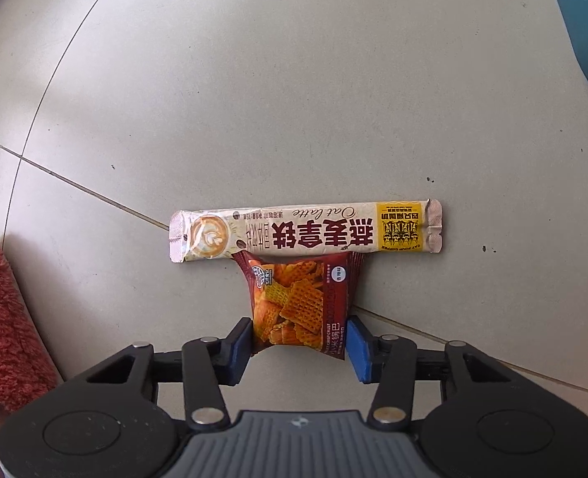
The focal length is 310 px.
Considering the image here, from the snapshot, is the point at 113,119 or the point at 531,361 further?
the point at 113,119

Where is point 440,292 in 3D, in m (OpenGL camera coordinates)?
(0.086, -0.031, -0.164)

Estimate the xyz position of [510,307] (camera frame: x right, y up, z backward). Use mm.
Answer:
(137, -42, -157)

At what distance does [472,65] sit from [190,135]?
192 mm

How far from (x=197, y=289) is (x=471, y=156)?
18.6 centimetres

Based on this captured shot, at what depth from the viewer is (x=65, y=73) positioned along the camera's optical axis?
0.651ft

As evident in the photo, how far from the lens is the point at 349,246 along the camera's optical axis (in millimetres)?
159

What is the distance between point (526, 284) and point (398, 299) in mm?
90

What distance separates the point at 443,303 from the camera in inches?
6.45

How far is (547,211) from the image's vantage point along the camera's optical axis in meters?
0.15

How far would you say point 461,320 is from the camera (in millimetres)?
162

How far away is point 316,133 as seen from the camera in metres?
0.17

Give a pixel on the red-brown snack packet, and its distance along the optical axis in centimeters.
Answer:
[298,306], 13.5 centimeters

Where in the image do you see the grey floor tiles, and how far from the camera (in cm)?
(261, 99), 17.4 cm

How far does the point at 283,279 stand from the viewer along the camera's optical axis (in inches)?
5.38

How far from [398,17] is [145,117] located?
0.612 feet

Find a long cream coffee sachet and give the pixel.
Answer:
[306,234]

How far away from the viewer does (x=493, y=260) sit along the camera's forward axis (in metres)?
0.16

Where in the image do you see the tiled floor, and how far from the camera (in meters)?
(302, 99), 0.171 meters
